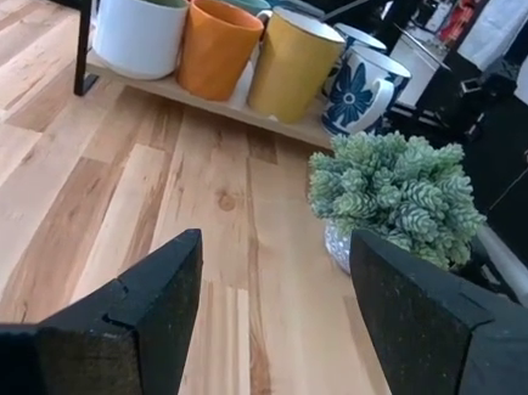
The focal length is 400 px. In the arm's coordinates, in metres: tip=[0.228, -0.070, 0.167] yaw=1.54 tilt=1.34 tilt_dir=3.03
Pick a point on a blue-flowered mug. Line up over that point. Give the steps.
Blue-flowered mug: at (371, 79)
Where the gripper would land: below the picture
Gap right in the picture ≈ 0.157 m
Gap up in the picture ≈ 0.376 m
Picture right, in the arm's axes = (cos(yaw), sin(yaw)) = (cos(1.54), sin(1.54)) = (0.031, 1.000)
Picture up, in the arm's axes = (-sin(yaw), cos(yaw)) = (-1.000, 0.031)
Move = gap right × picture right + gap up × picture up = 0.157 × (0.031, 1.000) + 0.376 × (-1.000, 0.031) = (-0.371, 0.169) m
Goal = tip + move = (0.228, -0.070) + (-0.371, 0.169) = (-0.143, 0.099) m
Distance to move = √((-0.371)² + 0.169²) = 0.408 m
Lined up to begin with (within 0.02 m)? 0.408 ≥ 0.02, so no
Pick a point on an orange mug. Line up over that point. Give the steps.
Orange mug: at (223, 29)
Where the gripper would land: below the picture
Gap right in the picture ≈ -0.026 m
Gap up in the picture ≈ 0.362 m
Picture right, in the arm's axes = (cos(yaw), sin(yaw)) = (cos(1.54), sin(1.54)) = (0.031, 1.000)
Picture up, in the arm's axes = (-sin(yaw), cos(yaw)) = (-1.000, 0.031)
Move = gap right × picture right + gap up × picture up = -0.026 × (0.031, 1.000) + 0.362 × (-1.000, 0.031) = (-0.363, -0.015) m
Goal = tip + move = (0.228, -0.070) + (-0.363, -0.015) = (-0.135, -0.085) m
Distance to move = √((-0.363)² + (-0.015)²) = 0.363 m
Lined up to begin with (within 0.02 m)? 0.363 ≥ 0.02, so no
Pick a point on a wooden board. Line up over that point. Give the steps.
Wooden board: at (307, 131)
Where the gripper would land: below the picture
Gap right in the picture ≈ 0.117 m
Gap up in the picture ≈ 0.384 m
Picture right, in the arm's axes = (cos(yaw), sin(yaw)) = (cos(1.54), sin(1.54)) = (0.031, 1.000)
Picture up, in the arm's axes = (-sin(yaw), cos(yaw)) = (-1.000, 0.031)
Move = gap right × picture right + gap up × picture up = 0.117 × (0.031, 1.000) + 0.384 × (-1.000, 0.031) = (-0.380, 0.129) m
Goal = tip + move = (0.228, -0.070) + (-0.380, 0.129) = (-0.152, 0.059) m
Distance to move = √((-0.380)² + 0.129²) = 0.401 m
Lined up to begin with (within 0.02 m)? 0.401 ≥ 0.02, so no
